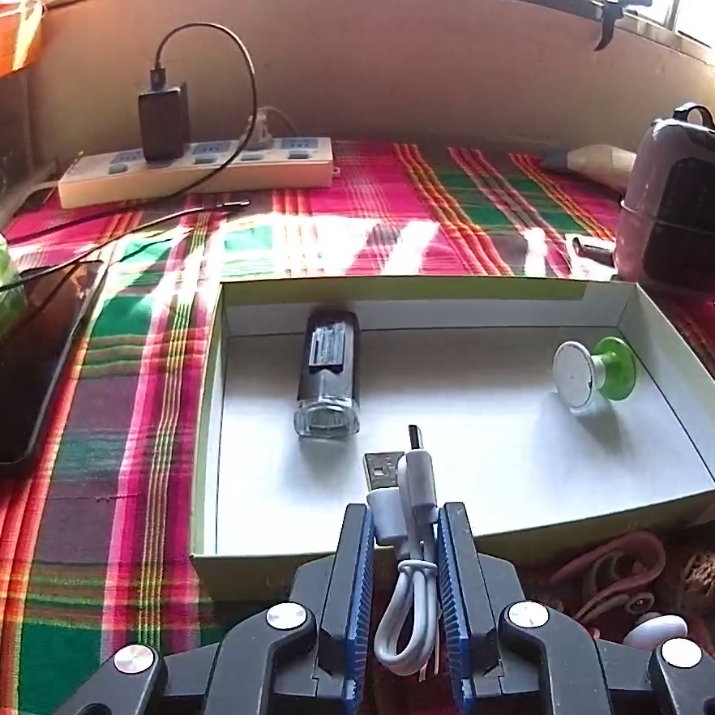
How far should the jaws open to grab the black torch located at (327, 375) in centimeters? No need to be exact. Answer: The breadth of the black torch located at (327, 375) is about 2 centimeters.
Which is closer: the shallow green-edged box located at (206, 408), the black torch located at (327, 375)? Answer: In the depth comparison of the shallow green-edged box located at (206, 408) and the black torch located at (327, 375), the closer one is the shallow green-edged box.
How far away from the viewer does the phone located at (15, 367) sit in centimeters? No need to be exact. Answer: The camera is separated from the phone located at (15, 367) by 21 centimeters.
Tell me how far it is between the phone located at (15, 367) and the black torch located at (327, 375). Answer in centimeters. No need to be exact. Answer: In the real scene, the phone located at (15, 367) and the black torch located at (327, 375) are separated by 18 centimeters, point to point.
